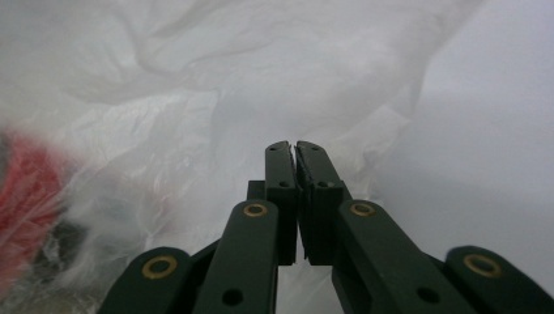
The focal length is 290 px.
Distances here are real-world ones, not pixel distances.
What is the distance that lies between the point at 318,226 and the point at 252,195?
2.3 centimetres

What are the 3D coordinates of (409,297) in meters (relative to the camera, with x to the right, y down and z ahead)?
(0.023, 0.024, 0.048)

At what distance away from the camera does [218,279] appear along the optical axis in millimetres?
52

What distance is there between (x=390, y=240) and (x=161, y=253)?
50 mm

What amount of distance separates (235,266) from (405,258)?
0.034 m

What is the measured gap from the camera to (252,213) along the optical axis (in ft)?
0.242

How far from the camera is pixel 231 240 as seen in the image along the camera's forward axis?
0.064 meters

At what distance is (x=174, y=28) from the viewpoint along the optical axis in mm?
264

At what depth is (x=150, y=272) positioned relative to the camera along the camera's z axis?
56 mm

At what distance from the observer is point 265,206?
77 millimetres

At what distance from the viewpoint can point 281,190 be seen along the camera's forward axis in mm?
83

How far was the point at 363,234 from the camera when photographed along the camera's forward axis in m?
0.065

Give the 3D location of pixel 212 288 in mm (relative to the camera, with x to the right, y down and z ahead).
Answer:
(-11, 23, 50)

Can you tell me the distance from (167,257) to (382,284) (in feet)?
0.142

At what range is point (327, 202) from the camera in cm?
8.0

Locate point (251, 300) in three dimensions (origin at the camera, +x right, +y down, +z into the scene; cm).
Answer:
(-0.4, 2.4, 4.8)
